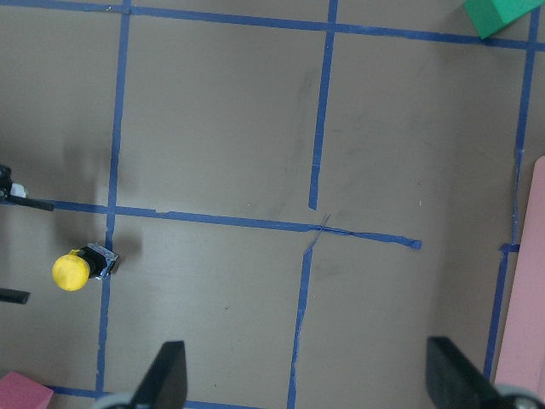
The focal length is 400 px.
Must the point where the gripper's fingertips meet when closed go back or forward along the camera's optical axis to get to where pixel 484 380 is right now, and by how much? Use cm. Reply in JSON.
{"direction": "back", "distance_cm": 4.6}

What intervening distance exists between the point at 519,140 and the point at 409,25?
0.616ft

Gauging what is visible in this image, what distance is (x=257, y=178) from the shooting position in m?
0.477

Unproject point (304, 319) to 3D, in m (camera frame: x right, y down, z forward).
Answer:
(0.038, 0.140, 0.485)

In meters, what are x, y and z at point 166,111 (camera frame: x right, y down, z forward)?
(-0.128, -0.113, 0.474)

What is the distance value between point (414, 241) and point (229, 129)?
26.0 centimetres

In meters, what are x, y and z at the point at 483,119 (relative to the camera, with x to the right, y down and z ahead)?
(0.248, -0.102, 0.466)

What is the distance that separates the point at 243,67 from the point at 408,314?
357mm

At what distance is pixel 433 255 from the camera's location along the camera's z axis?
477mm

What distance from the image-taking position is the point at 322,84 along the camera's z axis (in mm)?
468

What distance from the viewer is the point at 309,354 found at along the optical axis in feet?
1.599

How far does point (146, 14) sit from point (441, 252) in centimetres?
45.2

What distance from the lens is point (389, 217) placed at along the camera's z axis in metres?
0.476

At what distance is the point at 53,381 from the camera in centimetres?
49.8

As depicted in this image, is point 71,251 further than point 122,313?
No

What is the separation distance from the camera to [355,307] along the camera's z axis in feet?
1.583

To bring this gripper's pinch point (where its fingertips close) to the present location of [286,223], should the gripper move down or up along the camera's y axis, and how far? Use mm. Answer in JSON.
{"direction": "up", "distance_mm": 36}

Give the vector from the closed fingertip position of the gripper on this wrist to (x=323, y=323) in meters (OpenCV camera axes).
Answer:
(0.049, 0.086, 0.324)

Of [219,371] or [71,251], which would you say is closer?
[71,251]

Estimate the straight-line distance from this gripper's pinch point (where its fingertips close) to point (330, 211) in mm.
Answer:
326

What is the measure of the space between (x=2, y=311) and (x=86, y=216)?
6.43 inches

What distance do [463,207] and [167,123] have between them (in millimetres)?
369

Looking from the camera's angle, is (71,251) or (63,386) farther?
(63,386)

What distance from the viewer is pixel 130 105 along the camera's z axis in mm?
475

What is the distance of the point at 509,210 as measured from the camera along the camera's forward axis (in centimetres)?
47.2
